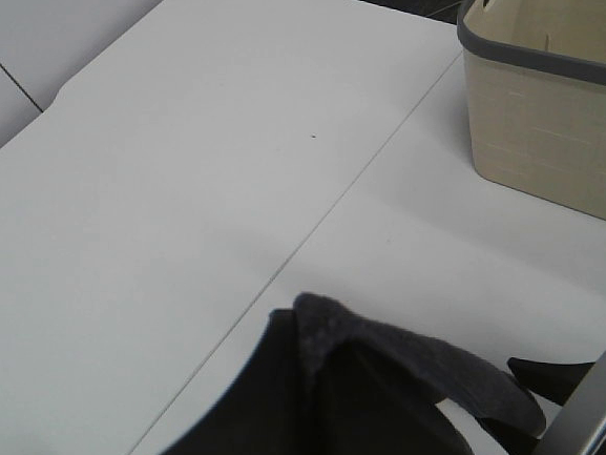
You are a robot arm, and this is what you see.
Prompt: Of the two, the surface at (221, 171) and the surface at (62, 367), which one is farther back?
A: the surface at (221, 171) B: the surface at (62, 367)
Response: A

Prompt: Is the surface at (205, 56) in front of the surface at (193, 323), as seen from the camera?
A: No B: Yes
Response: A

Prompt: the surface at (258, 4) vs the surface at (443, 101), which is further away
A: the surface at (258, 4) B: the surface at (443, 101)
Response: A

